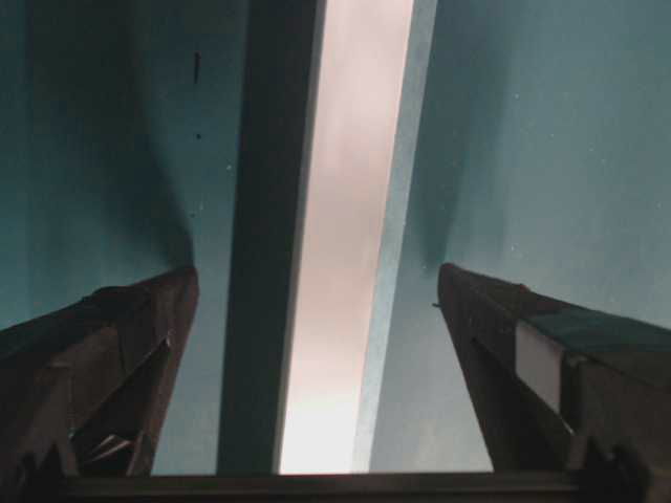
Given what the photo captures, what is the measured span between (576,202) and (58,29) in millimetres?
132

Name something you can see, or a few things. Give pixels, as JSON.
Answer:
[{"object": "board", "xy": [346, 262]}]

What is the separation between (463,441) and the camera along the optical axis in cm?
18.7

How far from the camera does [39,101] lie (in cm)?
15.6

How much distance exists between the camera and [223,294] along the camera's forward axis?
0.540 ft

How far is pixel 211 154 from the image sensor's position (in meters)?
0.16

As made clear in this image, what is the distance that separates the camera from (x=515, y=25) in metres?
0.16

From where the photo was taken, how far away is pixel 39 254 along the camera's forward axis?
0.17 metres

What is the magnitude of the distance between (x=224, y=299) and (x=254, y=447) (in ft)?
0.15

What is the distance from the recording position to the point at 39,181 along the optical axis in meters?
0.16

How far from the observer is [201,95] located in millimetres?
157

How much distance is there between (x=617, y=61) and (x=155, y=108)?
111 millimetres

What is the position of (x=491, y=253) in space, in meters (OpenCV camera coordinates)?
(0.044, 0.001, 0.176)

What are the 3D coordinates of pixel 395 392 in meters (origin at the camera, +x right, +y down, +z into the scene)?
(0.020, 0.040, 0.182)
